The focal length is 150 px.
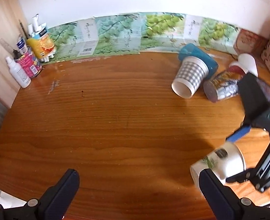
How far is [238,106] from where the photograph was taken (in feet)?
1.085

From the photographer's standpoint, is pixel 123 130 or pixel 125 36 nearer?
pixel 123 130

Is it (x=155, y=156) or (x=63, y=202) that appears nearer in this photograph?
(x=63, y=202)

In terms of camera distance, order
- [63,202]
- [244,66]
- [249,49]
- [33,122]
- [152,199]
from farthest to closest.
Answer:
[249,49] → [33,122] → [244,66] → [152,199] → [63,202]

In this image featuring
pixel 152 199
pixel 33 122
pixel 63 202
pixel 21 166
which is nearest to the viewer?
pixel 63 202

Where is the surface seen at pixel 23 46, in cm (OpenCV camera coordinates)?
(-33.2, -20.3, 33.1)

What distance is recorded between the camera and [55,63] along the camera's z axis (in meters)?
0.471

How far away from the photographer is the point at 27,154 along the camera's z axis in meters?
0.292

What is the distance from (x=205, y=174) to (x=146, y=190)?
179mm

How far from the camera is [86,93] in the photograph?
1.234 feet

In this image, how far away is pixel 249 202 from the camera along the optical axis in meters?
0.055

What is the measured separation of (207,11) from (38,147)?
0.640 meters

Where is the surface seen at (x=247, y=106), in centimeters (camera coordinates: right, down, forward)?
(11.3, -0.7, 12.1)

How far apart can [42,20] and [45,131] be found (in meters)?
0.429

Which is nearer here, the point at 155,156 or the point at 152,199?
the point at 152,199

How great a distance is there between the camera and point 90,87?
387 millimetres

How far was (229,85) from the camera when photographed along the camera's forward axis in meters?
0.293

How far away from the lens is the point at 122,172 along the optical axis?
26.4 cm

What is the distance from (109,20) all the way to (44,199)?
53.2 centimetres

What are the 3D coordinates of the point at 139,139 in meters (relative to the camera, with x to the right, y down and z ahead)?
(0.010, 0.058, 0.300)

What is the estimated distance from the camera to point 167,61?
426mm

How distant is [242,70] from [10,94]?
0.688 m

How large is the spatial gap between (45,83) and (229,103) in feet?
1.787
